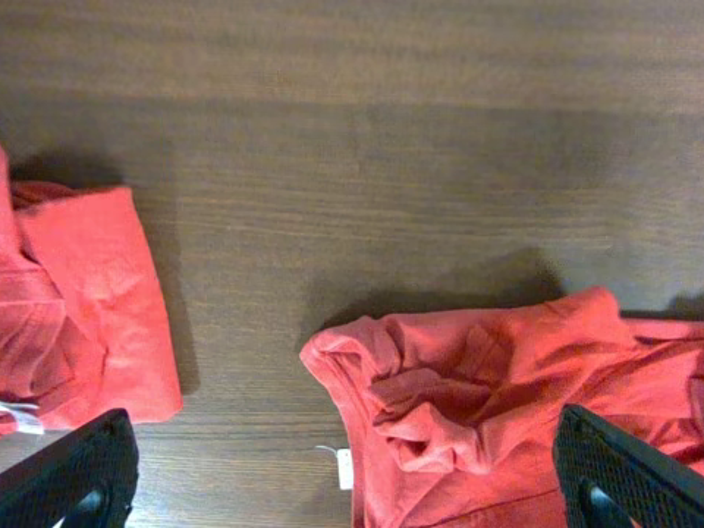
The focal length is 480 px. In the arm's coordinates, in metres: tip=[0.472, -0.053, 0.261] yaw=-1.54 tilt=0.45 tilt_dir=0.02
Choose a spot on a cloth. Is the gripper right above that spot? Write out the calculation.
Cloth: at (22, 321)
Where the gripper would land: (346, 305)
Gap right in the image ≈ -0.226 m
Gap up in the image ≈ -0.011 m
Image right, in the arm's axes = (cos(yaw), sin(yaw)) = (cos(-1.54), sin(-1.54)) = (0.031, -1.000)
Image up, in the arm's axes = (-sin(yaw), cos(yaw)) = (1.000, 0.031)
Move = gap right × image right + gap up × image up = -0.226 × (0.031, -1.000) + (-0.011) × (1.000, 0.031) = (-0.018, 0.226) m
Target = tip + move = (0.472, -0.053) + (-0.018, 0.226) = (0.454, 0.173) m
Distance to move = √((-0.018)² + 0.226²) = 0.227 m
Lined up (within 0.02 m)? 0.227 ≥ 0.02, so no
